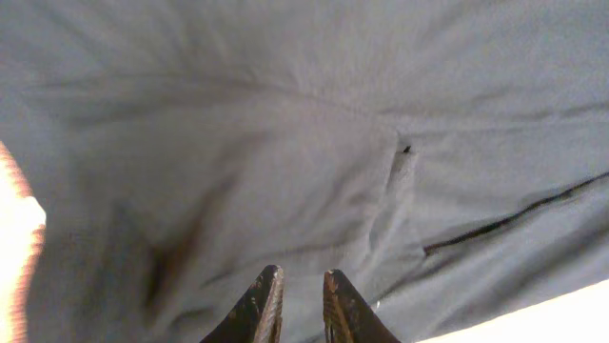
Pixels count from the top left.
what correction lines the end effector up with the garment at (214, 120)? horizontal and vertical
A: left by 5.4 centimeters; up by 1.9 centimeters
B: right by 5.4 centimeters; up by 1.9 centimeters
A
Question for the scene: gripper goes 4 centimeters ahead in its facing direction — is the garment still beyond it?
A: Yes
B: No
A
